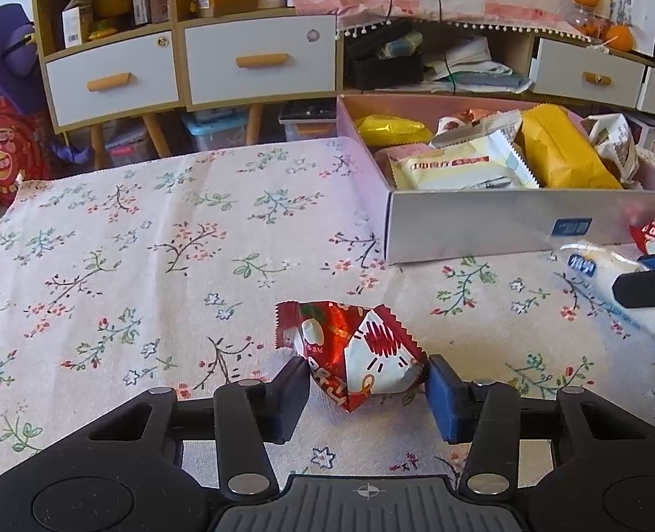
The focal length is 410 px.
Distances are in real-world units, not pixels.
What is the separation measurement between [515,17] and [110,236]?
1.124 metres

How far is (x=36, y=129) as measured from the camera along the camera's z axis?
94.7cm

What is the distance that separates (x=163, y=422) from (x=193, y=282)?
0.524ft

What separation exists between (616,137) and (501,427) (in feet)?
0.924

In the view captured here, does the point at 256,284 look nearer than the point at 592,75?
Yes

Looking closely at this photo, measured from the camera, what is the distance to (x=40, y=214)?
305 millimetres

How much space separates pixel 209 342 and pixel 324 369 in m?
0.085

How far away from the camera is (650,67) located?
0.923 m

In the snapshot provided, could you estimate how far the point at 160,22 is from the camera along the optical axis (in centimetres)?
87.8

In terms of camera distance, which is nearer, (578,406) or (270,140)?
(578,406)

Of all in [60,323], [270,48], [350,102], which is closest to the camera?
[60,323]

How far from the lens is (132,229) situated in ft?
0.921

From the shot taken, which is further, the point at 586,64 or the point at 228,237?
the point at 586,64

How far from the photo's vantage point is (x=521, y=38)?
36.93 inches

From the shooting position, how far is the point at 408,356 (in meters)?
0.133

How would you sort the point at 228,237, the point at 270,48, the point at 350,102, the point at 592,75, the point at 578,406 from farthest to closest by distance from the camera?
1. the point at 592,75
2. the point at 270,48
3. the point at 350,102
4. the point at 228,237
5. the point at 578,406

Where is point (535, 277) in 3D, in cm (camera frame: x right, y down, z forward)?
(12.2, 0.7, 21.8)

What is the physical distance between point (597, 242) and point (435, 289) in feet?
0.440

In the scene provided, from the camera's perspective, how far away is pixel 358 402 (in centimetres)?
13.5

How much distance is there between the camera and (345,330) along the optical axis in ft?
0.459

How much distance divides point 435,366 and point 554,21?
1.254m

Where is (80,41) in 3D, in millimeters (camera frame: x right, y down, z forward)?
(-645, -559, 782)

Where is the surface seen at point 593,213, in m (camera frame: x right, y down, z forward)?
(0.173, -0.035, 0.224)
